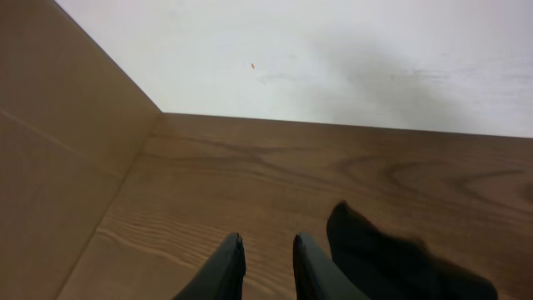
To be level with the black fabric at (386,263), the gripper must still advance 23.4 cm.
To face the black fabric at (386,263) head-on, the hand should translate 18.7 cm right and 27.7 cm down.
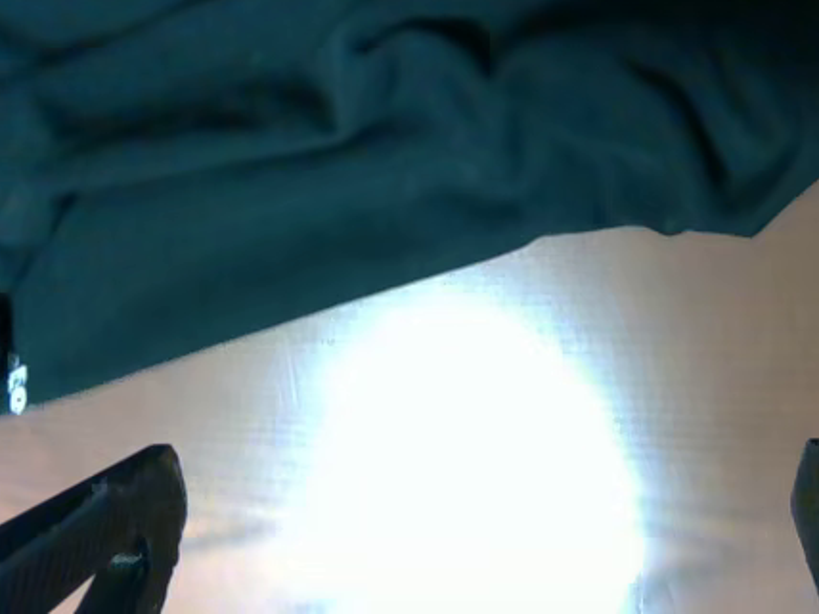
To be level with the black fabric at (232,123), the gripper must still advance 16.2 cm.
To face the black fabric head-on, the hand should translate 9.6 cm left and 2.3 cm up.
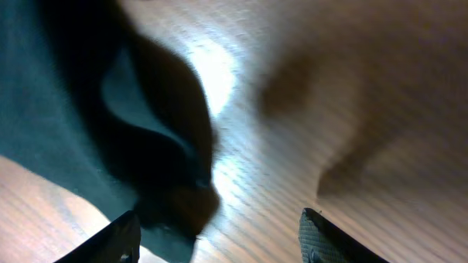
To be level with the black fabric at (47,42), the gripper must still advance 2.8 cm.
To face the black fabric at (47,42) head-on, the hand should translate 6.4 cm left and 6.5 cm up.
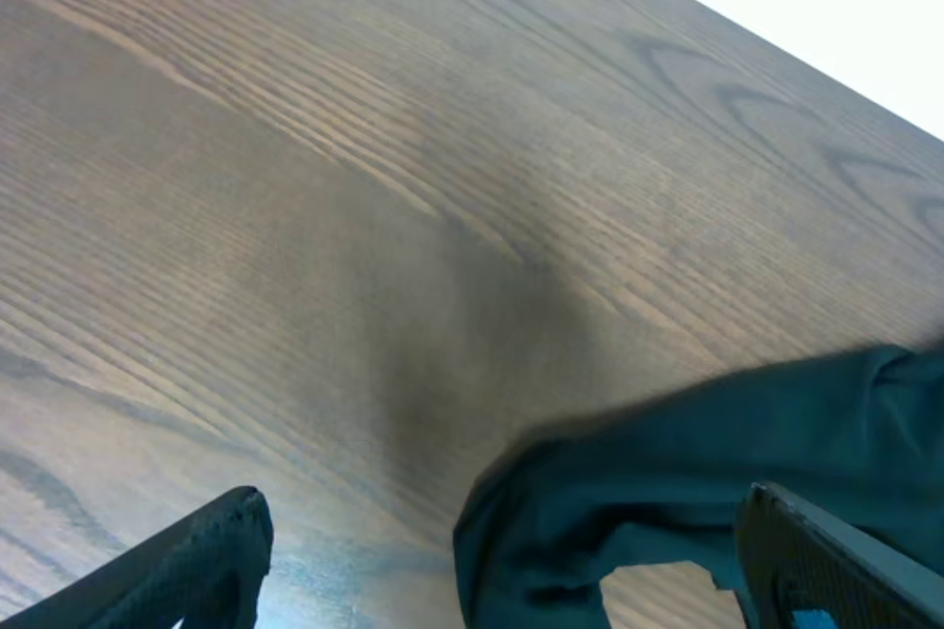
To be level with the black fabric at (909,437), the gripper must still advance 23.6 cm.
